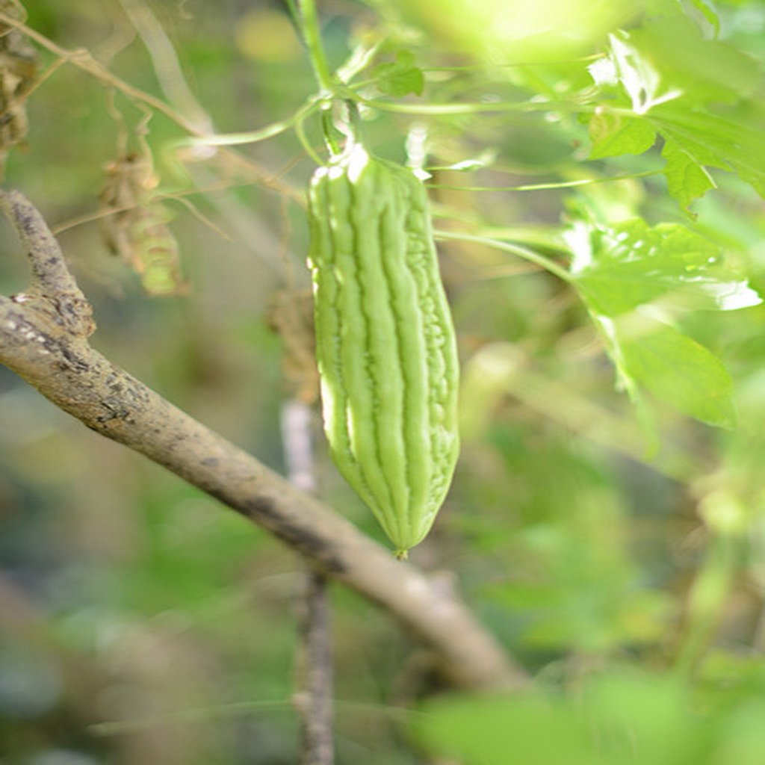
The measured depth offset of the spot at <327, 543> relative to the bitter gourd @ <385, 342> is 5.6 inches.
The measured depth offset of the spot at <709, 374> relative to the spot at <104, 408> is 3.7 inches.
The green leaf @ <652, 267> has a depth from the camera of 26.9 inches.
